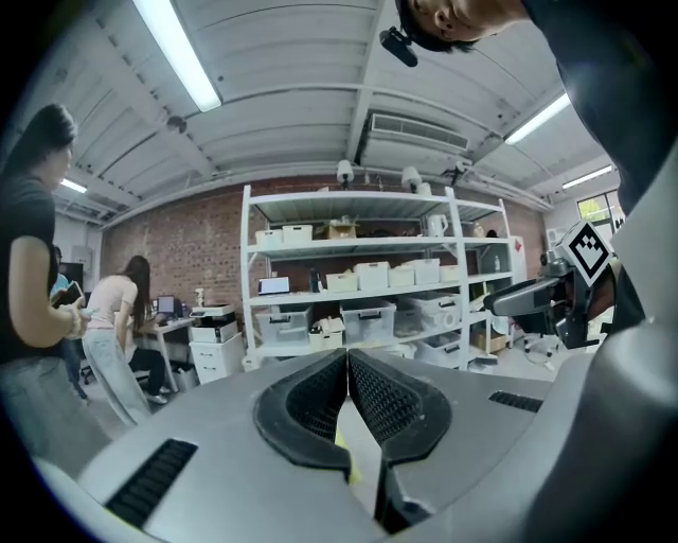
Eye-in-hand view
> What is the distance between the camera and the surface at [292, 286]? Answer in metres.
1.824 metres or so.
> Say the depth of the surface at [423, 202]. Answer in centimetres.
Somewhere near 148.4 centimetres.
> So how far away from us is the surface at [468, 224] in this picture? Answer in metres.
2.050 metres, roughly.
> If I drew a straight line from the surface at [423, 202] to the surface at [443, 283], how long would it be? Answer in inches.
approx 33.2 inches
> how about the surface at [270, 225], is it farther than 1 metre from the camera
Yep
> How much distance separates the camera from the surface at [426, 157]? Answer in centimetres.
170.2 centimetres.
